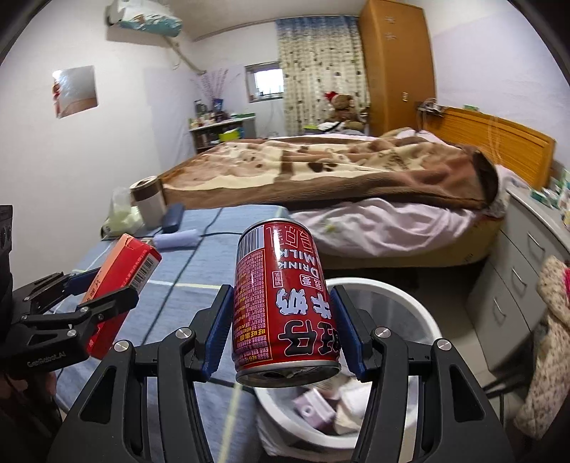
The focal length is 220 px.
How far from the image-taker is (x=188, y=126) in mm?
2241

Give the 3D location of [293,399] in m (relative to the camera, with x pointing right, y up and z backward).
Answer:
(0.018, -0.214, -0.230)

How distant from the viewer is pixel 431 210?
1.855 ft

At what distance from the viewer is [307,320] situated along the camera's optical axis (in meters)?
0.086

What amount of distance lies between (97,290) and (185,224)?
1.369 ft

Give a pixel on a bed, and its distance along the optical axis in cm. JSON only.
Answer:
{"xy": [338, 171], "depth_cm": 89.3}

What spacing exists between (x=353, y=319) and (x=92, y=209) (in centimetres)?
176.7

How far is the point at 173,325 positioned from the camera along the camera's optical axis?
0.279 m

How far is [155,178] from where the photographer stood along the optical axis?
514 mm

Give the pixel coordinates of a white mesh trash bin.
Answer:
(403, 303)

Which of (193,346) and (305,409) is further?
(305,409)

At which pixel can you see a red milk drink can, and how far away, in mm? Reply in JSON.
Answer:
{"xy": [285, 303], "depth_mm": 91}

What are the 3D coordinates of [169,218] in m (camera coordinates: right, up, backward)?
(-0.296, 0.049, -0.540)

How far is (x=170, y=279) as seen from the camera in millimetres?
367

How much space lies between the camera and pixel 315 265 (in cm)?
11.2

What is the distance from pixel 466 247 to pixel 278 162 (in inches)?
35.80

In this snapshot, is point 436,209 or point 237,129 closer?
point 436,209

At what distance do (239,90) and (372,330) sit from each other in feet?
9.871

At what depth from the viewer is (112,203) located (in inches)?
19.65

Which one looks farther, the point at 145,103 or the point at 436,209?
the point at 145,103
